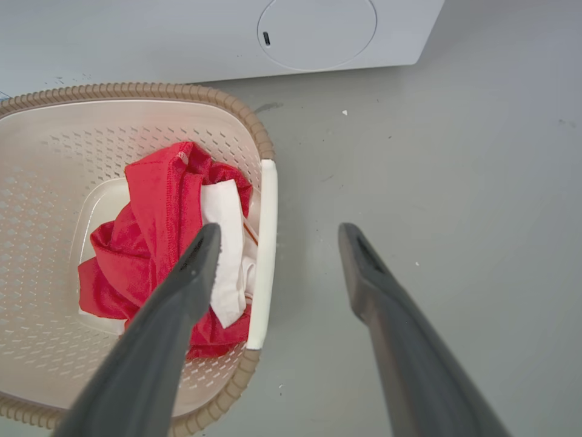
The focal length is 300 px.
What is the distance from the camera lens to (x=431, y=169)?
33.3cm

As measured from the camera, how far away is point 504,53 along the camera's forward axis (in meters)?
0.354

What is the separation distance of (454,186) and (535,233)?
0.282 ft

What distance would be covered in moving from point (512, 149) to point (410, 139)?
105mm

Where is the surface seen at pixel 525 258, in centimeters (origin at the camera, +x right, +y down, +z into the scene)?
(22.3, 3.8, 29.2)

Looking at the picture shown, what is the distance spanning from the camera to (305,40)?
1.031ft

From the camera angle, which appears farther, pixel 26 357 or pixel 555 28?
pixel 555 28

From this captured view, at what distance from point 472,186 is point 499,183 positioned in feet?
0.089

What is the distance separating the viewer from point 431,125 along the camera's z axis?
344 millimetres

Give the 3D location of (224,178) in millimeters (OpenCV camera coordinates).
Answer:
(-70, -42, 312)

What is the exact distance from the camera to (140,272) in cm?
29.0

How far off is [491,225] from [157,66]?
16.26 inches

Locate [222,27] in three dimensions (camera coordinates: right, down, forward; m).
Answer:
(-0.070, -0.194, 0.297)

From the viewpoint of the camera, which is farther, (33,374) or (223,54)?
(223,54)

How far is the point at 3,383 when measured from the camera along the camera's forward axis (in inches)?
8.58

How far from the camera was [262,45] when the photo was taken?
1.048 feet

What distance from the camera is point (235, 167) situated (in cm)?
31.1

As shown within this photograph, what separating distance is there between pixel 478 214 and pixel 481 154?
0.068 m

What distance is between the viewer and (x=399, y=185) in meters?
0.333

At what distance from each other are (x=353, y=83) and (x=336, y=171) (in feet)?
0.375
